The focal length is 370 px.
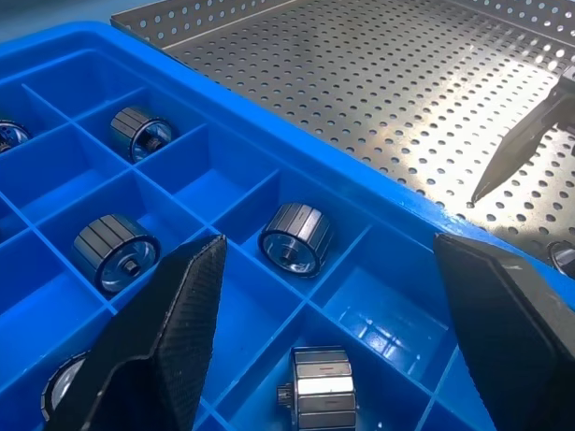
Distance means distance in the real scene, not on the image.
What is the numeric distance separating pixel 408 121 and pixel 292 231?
0.185 metres

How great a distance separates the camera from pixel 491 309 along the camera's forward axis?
0.245 ft

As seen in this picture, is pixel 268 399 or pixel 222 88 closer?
pixel 268 399

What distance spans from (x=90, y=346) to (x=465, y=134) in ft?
0.963

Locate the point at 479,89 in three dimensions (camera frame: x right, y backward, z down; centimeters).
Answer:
(18.1, -34.1, -11.9)

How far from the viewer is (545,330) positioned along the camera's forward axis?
62 mm

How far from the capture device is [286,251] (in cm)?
17.8

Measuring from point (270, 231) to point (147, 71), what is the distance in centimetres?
13.3

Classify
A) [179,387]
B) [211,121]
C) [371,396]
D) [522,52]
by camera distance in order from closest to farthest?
[179,387], [371,396], [211,121], [522,52]

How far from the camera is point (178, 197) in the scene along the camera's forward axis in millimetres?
220

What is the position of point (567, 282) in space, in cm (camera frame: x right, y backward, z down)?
(10.6, -13.7, 2.6)

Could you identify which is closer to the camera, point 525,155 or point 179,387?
point 179,387

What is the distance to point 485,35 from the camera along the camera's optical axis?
1.365ft

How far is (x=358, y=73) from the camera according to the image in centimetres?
34.3

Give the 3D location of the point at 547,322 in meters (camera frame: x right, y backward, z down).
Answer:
(0.045, -0.062, 0.019)

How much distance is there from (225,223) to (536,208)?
0.213 meters

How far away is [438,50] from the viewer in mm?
386

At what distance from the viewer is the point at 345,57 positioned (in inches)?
14.24

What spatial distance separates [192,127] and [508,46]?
37.8 cm

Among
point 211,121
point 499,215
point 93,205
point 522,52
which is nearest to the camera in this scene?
point 93,205

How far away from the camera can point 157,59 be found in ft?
0.727

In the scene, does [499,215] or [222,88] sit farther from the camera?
[499,215]
